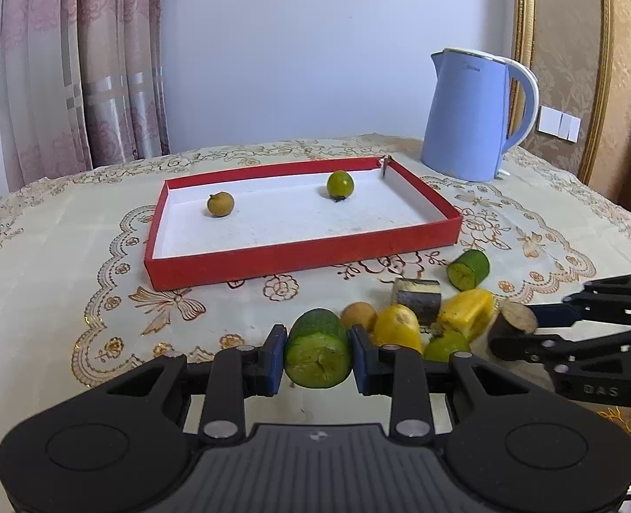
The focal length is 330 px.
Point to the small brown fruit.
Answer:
[359,315]

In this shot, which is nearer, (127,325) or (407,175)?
(127,325)

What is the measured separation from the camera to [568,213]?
44.4 centimetres

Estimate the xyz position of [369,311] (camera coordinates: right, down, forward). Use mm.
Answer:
(39, 39, 230)

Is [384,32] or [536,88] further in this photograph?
[384,32]

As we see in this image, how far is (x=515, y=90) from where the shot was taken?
0.789 m

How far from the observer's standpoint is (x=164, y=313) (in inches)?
9.70

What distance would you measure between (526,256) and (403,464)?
0.366 m

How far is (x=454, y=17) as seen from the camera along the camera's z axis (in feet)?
2.617

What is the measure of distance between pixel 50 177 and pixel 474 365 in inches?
36.36

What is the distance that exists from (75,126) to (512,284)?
981mm

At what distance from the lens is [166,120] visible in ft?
3.858

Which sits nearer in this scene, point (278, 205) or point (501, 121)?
point (278, 205)

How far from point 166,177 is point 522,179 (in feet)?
2.153

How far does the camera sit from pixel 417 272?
0.991 ft

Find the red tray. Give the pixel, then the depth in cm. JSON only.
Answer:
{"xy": [303, 256], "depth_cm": 28.6}

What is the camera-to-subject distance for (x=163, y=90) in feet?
3.651

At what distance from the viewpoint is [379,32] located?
0.922 meters

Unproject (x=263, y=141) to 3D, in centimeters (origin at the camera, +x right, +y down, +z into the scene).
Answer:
(-20.4, -45.1, 122.3)

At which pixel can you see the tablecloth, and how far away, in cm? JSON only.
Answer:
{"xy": [58, 269], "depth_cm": 28.0}
